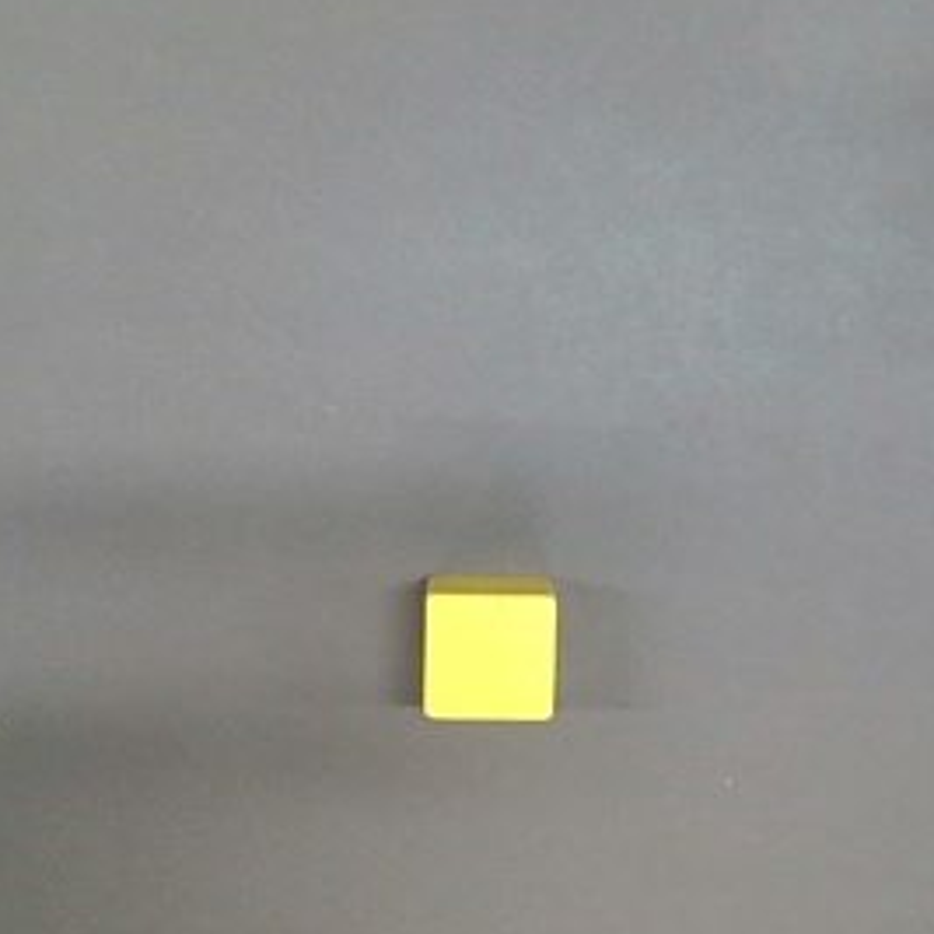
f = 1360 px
- Width of the yellow block please.
- 49 millimetres
